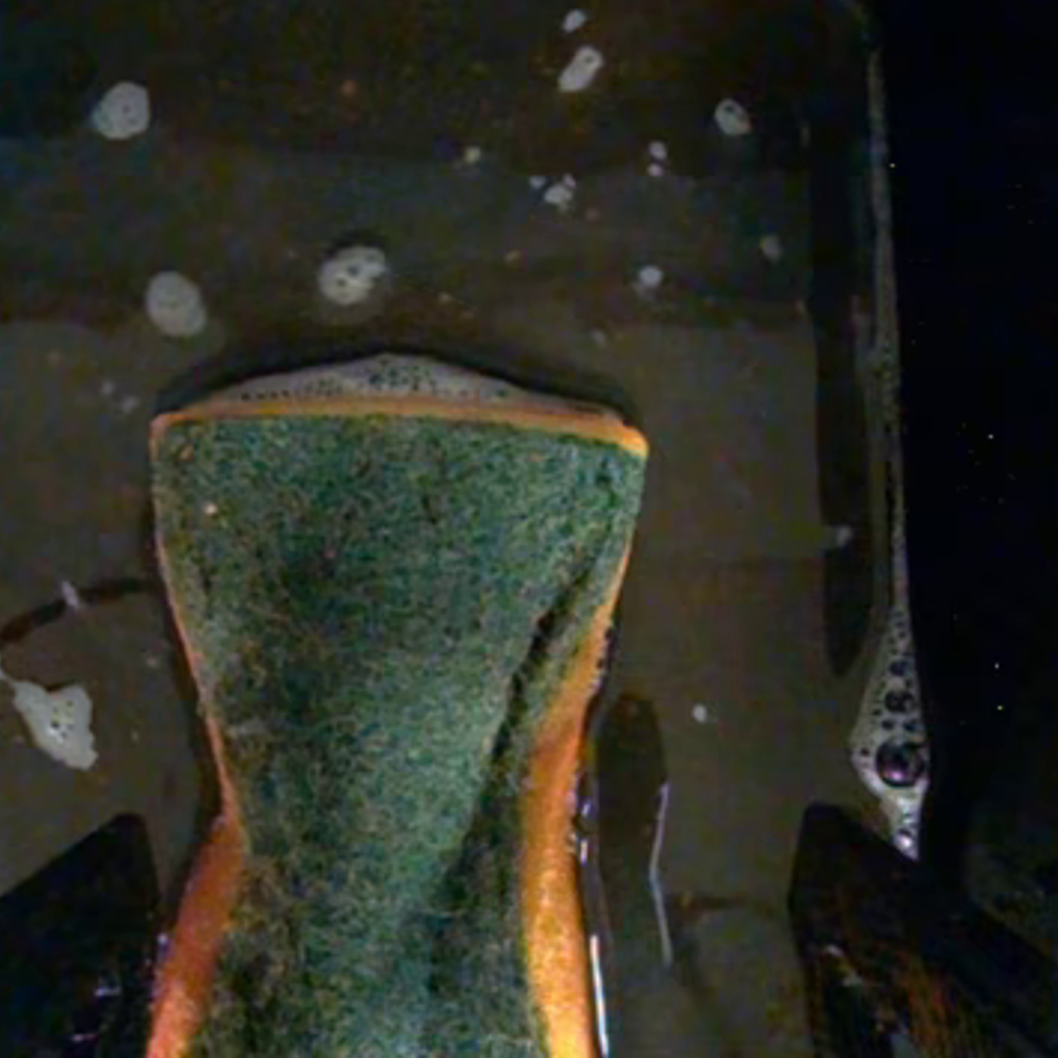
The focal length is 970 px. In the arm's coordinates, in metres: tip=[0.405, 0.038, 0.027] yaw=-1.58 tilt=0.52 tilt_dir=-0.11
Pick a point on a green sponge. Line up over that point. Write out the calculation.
Green sponge: at (391, 672)
Spot straight below the gripper: (471, 853)
Error right in the picture ≈ -0.008 m
Error up in the picture ≈ 0.019 m
Picture right, in the arm's axes = (cos(yaw), sin(yaw)) = (cos(-1.58), sin(-1.58)) = (-0.009, -1.000)
Picture up, in the arm's axes = (-sin(yaw), cos(yaw)) = (1.000, -0.009)
Move = error right × picture right + error up × picture up = -0.008 × (-0.009, -1.000) + 0.019 × (1.000, -0.009) = (0.019, 0.008) m
Goal = tip + move = (0.405, 0.038) + (0.019, 0.008) = (0.424, 0.046) m
Distance to move = √(0.019² + 0.008²) = 0.021 m
Lined up already (within 0.02 m)? 0.021 ≥ 0.02, so no
